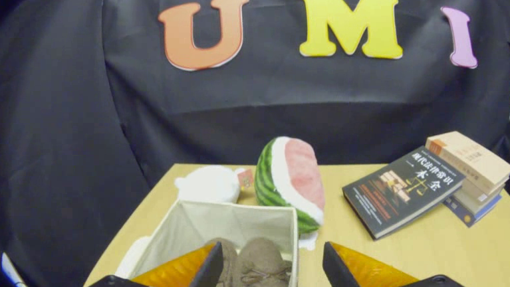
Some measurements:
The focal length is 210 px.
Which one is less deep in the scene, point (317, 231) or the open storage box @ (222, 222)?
The open storage box @ (222, 222) is nearer the lens.
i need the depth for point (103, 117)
It's about 72.0 cm away.
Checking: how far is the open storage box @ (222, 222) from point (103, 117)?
They're about 76.5 cm apart.
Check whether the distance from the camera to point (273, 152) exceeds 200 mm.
yep
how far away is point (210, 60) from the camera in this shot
Close to 66.9 cm.
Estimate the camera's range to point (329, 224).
Point (329, 224) sits about 40.6 cm away.
